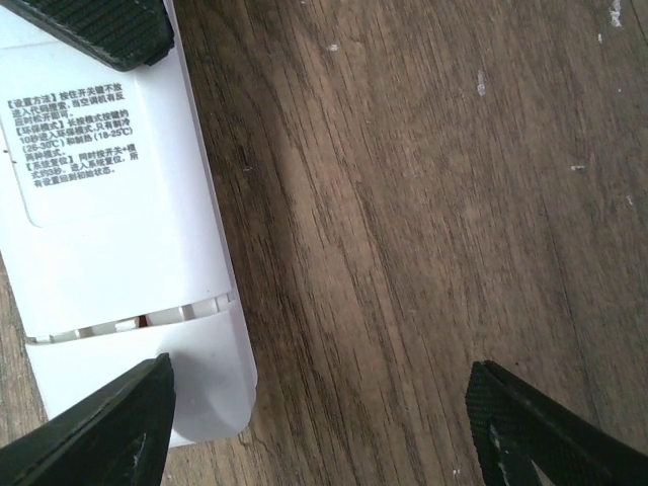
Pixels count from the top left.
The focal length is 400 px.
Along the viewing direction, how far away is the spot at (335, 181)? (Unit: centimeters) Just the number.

14.3

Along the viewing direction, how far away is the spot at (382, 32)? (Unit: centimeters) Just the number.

15.3

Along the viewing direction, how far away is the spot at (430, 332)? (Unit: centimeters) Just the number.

13.9

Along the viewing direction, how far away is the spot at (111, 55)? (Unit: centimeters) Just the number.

8.9

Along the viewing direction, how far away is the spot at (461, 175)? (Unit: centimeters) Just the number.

14.8

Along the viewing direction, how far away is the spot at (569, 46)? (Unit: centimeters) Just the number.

16.0

